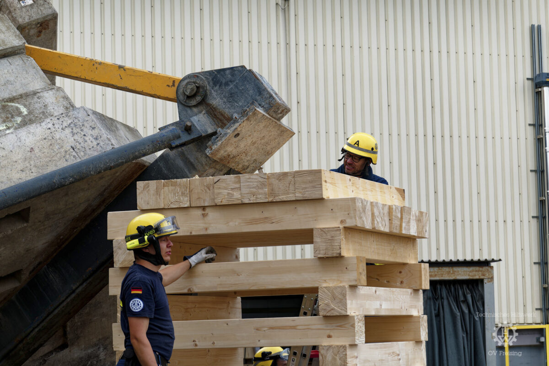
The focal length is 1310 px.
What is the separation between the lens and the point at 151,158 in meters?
10.5

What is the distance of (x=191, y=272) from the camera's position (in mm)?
8789

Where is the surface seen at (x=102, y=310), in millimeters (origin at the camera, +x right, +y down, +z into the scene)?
(-1630, 1209, 12430)

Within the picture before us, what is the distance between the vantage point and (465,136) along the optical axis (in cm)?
2442

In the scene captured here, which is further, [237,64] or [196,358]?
[237,64]

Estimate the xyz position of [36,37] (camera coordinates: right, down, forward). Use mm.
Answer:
(-2292, -1401, 12633)

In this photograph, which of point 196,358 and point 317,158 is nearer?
point 196,358

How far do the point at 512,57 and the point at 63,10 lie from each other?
9.09m

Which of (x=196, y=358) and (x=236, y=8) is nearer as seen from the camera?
(x=196, y=358)

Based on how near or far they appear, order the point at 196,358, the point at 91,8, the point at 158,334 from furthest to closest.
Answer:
the point at 91,8
the point at 196,358
the point at 158,334

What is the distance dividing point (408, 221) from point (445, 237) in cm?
1419

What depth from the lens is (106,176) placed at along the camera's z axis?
979 centimetres

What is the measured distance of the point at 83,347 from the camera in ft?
39.5

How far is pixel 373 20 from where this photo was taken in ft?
79.2

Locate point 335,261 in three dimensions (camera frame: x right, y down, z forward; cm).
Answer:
(38, 49, 822)

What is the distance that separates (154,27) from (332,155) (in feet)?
12.7

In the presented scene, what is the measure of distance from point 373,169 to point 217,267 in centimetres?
1493

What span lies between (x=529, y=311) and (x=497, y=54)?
5.03 meters

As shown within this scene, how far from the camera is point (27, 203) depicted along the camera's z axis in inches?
365

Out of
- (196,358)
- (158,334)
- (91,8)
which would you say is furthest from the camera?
(91,8)

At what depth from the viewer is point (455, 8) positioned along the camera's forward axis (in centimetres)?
2498

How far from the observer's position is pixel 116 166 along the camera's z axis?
29.8 ft

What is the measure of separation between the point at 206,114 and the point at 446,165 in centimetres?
1464
